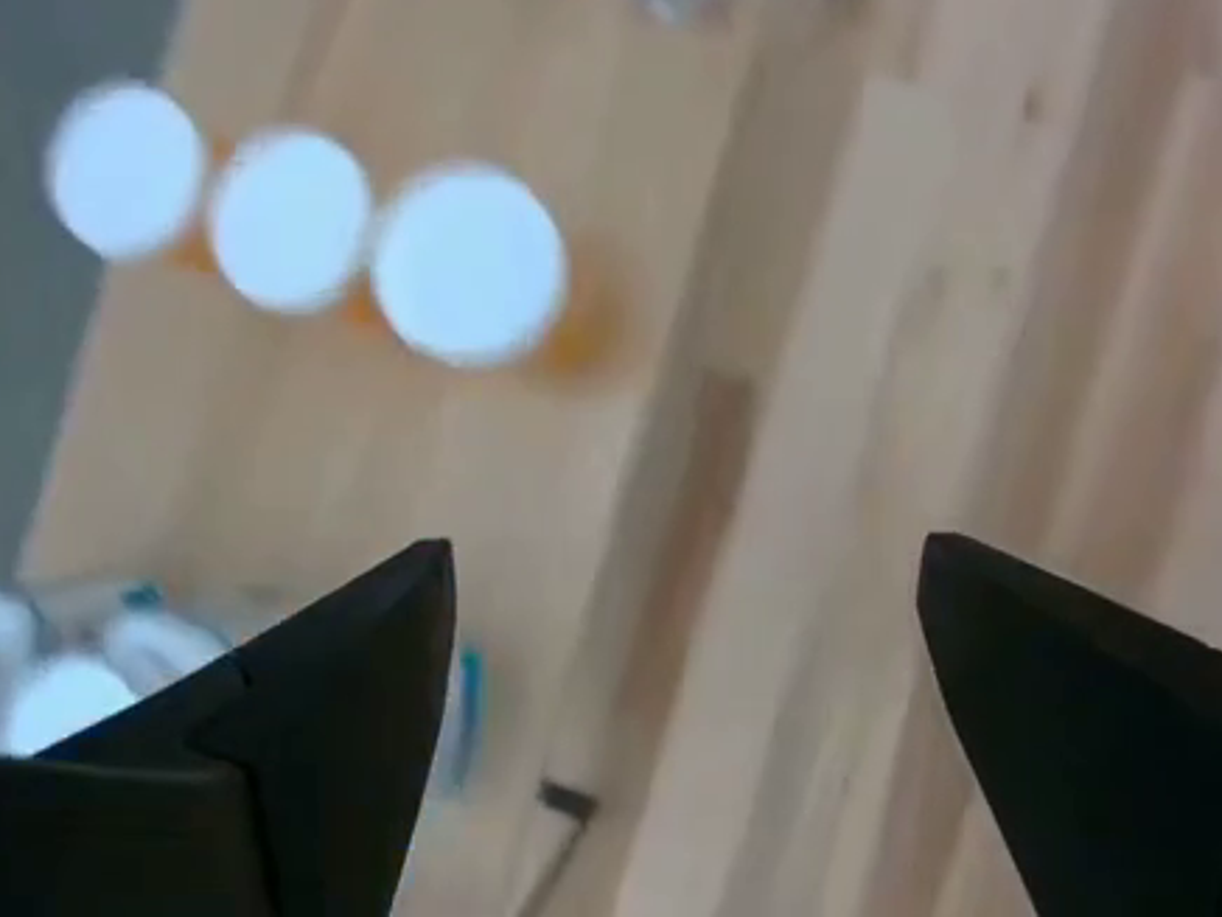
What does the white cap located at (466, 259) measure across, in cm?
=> 4.6cm
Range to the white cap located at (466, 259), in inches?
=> 8.3in
